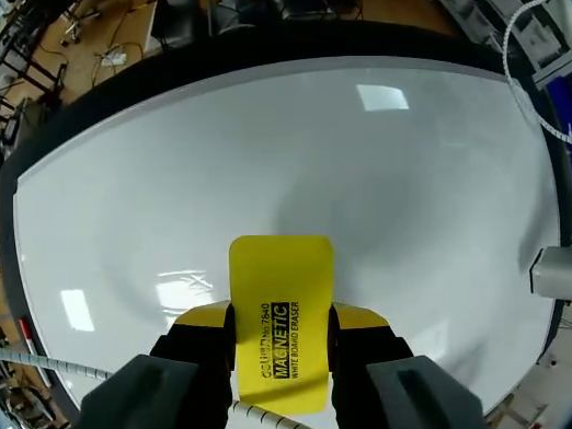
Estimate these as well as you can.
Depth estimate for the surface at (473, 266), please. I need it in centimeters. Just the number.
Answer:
17.6
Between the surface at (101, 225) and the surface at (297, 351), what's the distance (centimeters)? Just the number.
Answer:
19.8
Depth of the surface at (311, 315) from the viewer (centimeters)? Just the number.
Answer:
9.3
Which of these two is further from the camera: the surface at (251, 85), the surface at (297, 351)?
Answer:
surface at (251, 85)
